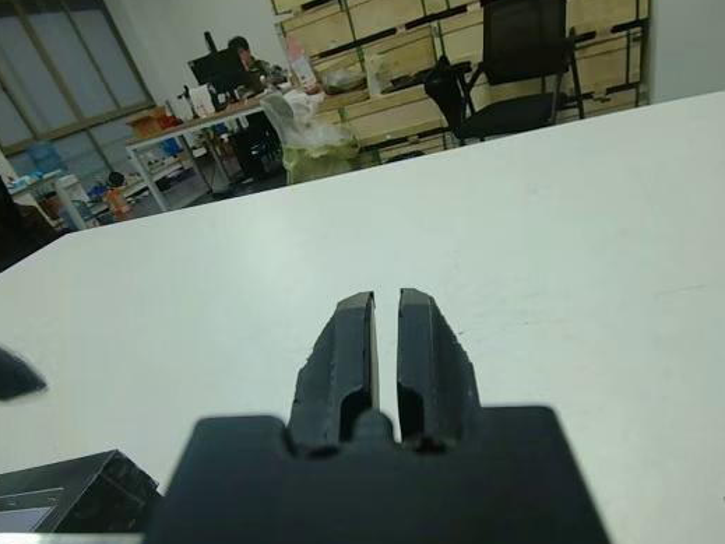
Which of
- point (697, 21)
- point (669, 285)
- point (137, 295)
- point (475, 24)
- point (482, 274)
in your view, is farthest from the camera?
point (475, 24)

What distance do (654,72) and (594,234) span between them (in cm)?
229.6

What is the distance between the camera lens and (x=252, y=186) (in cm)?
361.0

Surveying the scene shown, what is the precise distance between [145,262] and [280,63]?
3593mm

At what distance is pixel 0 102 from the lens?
3.616m

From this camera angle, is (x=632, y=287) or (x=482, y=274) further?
(x=482, y=274)

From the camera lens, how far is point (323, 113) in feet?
8.406

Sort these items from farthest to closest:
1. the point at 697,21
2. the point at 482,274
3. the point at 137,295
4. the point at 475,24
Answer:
the point at 475,24 → the point at 697,21 → the point at 137,295 → the point at 482,274

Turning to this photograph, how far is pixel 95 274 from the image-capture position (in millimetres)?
594

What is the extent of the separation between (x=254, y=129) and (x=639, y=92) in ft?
9.176

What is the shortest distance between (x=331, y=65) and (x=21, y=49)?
2.956m

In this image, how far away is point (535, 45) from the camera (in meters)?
1.930

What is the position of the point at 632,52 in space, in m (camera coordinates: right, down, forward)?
(1.329, -1.079, 2.080)

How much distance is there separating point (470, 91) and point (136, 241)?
1869 millimetres

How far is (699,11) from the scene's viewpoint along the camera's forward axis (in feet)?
5.958

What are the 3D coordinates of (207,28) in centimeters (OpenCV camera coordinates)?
(-132.2, -207.0, 386.9)

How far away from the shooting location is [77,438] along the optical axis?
10.48 inches

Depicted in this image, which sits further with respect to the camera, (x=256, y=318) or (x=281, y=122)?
(x=281, y=122)

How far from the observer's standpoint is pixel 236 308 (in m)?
0.367

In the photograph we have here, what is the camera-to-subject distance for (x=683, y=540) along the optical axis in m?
0.119

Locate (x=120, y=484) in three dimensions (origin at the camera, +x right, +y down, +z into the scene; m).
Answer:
(-0.099, 0.087, 0.166)

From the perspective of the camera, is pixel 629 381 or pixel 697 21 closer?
pixel 629 381

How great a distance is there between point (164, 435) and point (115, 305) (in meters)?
0.273
